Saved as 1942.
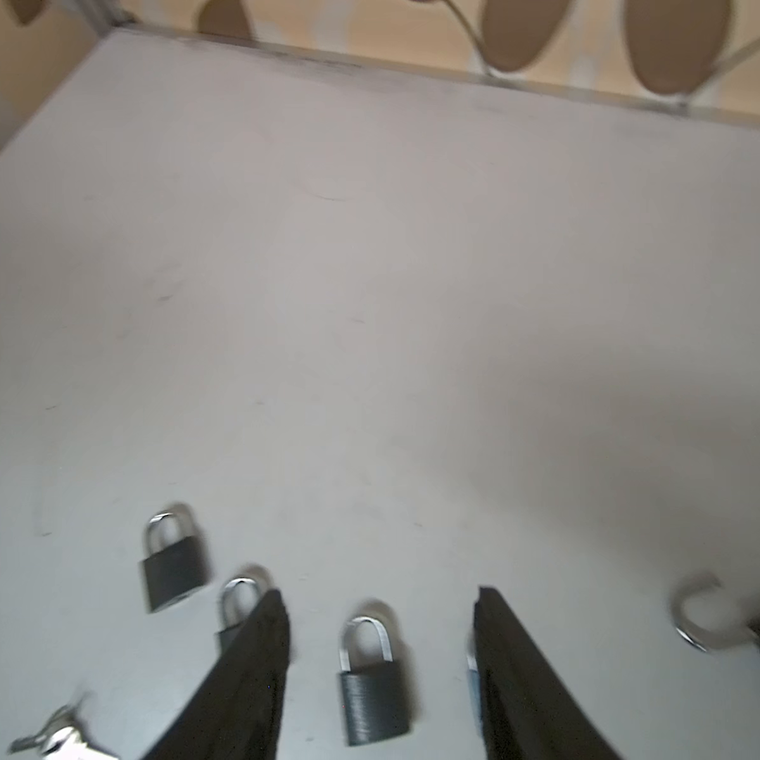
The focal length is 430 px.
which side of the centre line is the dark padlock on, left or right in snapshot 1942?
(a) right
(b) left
b
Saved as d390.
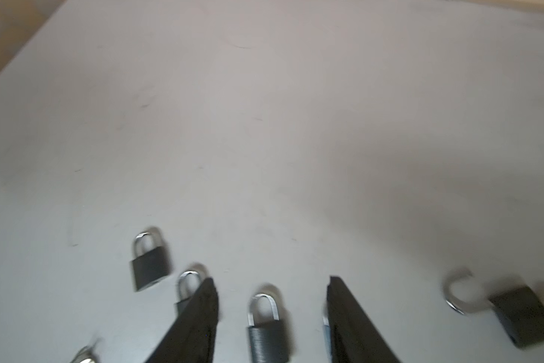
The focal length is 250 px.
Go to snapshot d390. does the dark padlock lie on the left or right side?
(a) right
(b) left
b
